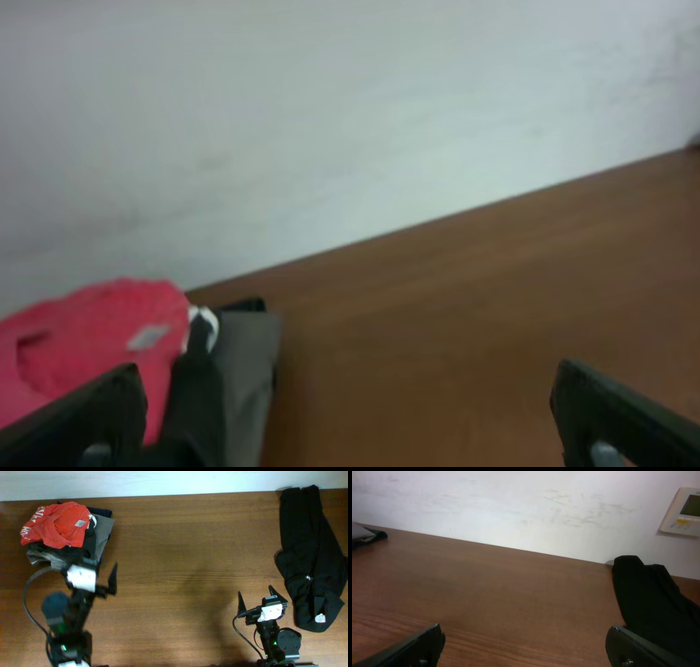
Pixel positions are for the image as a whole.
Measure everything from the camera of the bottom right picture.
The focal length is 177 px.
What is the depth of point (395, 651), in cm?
6.3
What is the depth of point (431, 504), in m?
0.596
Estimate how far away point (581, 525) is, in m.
0.565
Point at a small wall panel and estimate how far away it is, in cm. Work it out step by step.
Pixel: (684, 511)
Opposite edges: (679, 488), (679, 536)
Span in the image = 536 - 488 = 48 px
Physical span ≈ 14.2 cm
Distance from the camera = focal length * physical span / span in the image = 177 * 14.2 / 48 = 52.4 cm
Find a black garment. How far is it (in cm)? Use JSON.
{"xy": [651, 596], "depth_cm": 43.6}
